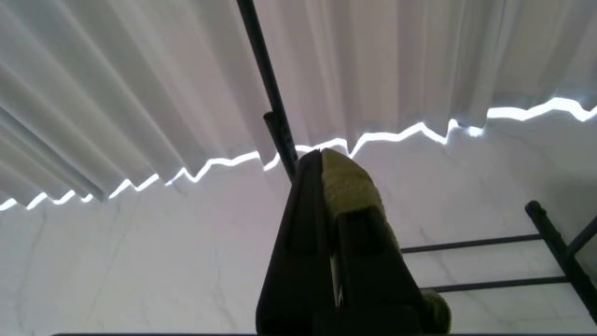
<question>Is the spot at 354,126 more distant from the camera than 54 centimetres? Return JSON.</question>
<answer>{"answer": true}</answer>
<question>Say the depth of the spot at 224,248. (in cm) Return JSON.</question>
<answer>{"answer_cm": 123.6}</answer>
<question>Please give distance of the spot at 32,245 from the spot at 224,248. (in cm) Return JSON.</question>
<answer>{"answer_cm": 103.8}</answer>
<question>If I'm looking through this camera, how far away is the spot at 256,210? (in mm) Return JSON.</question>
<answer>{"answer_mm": 1317}</answer>
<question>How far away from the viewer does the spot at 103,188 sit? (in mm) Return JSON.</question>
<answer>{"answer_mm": 1562}</answer>
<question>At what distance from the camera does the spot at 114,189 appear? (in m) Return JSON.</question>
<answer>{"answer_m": 1.586}</answer>
